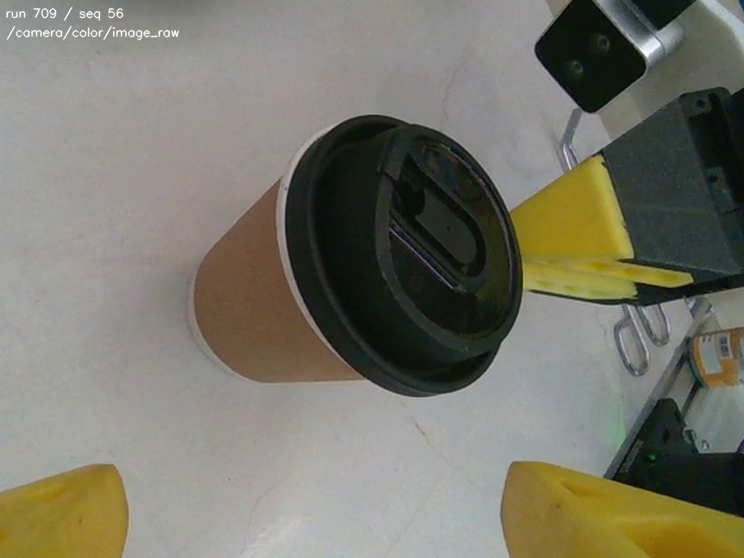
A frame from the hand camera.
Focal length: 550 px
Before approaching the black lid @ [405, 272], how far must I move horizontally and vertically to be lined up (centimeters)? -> 2.6 centimetres right and 1.0 centimetres up
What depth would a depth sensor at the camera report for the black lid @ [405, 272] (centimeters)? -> 15.2 centimetres
